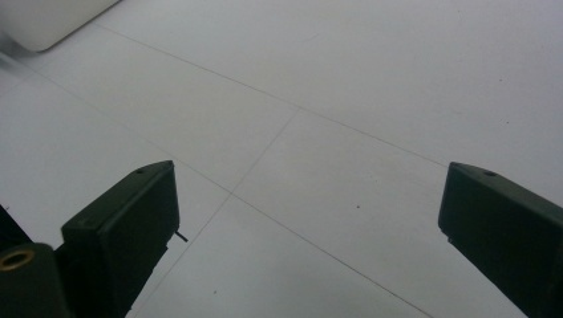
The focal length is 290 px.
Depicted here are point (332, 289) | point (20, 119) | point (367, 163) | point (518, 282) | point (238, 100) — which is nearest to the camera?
point (518, 282)

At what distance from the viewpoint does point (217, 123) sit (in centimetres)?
25.1

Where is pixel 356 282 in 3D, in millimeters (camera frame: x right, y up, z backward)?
(45, -73, -170)

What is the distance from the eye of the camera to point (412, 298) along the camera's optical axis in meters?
0.161

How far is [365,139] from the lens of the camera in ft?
0.721

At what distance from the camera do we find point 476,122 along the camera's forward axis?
21.3cm

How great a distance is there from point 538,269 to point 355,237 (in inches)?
4.90

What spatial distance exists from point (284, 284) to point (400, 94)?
17.3cm

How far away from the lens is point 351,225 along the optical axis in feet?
0.616

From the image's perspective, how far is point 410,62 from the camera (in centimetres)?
25.4

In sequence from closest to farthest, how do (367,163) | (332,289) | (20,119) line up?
(332,289) → (367,163) → (20,119)

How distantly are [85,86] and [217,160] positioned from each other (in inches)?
7.49

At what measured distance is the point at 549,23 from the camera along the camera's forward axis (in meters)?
0.254

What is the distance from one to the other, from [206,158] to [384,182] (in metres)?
0.137

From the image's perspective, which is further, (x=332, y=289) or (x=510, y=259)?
(x=332, y=289)

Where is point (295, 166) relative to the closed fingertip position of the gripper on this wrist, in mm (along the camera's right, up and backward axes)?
(2, 1, -105)

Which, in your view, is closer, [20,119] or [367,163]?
[367,163]

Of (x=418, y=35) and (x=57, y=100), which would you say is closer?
(x=418, y=35)

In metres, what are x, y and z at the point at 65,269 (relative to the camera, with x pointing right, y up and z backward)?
(-0.045, -0.023, -0.060)

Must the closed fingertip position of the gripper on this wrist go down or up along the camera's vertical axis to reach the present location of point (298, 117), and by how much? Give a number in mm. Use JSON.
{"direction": "up", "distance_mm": 41}

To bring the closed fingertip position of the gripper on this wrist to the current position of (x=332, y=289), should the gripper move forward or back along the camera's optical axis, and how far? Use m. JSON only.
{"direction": "forward", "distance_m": 0.057}

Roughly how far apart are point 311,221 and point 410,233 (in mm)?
62

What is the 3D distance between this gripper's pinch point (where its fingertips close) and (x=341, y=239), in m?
0.090

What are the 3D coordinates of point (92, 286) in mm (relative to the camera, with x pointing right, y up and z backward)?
(-41, -28, -62)

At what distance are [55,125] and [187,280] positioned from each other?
21.8 centimetres

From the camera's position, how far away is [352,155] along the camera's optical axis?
8.43 inches

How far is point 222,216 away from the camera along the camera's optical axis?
0.204 meters
